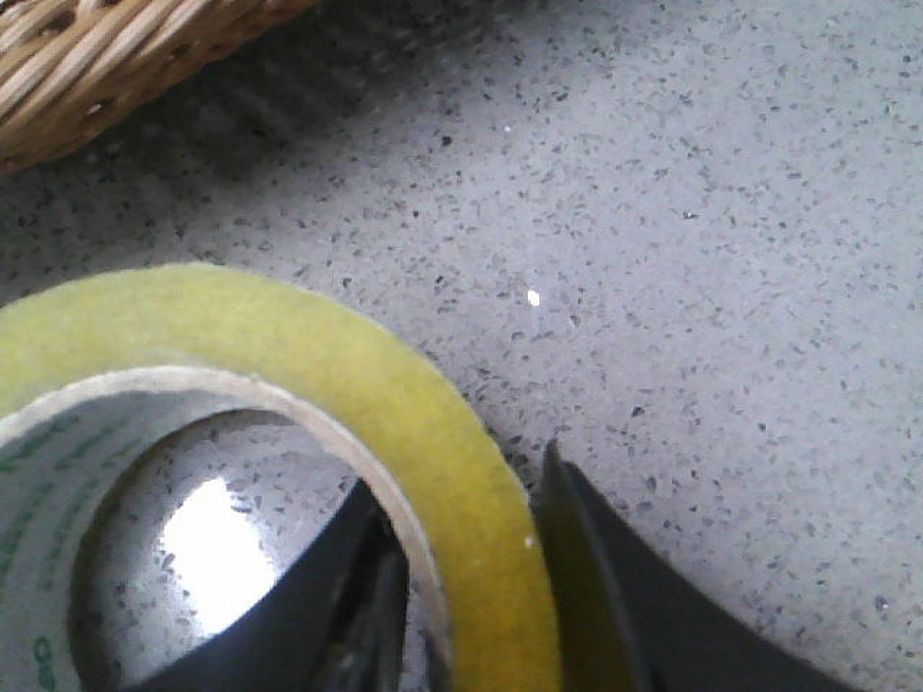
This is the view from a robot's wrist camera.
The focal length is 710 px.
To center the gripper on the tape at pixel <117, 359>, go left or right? left
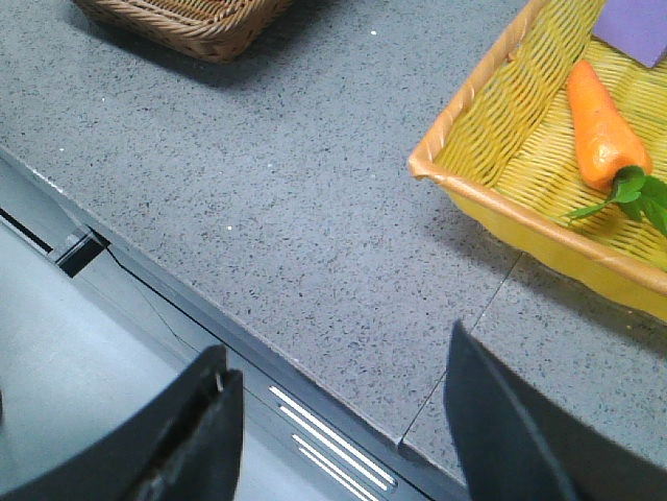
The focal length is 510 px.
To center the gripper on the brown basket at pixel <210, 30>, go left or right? left
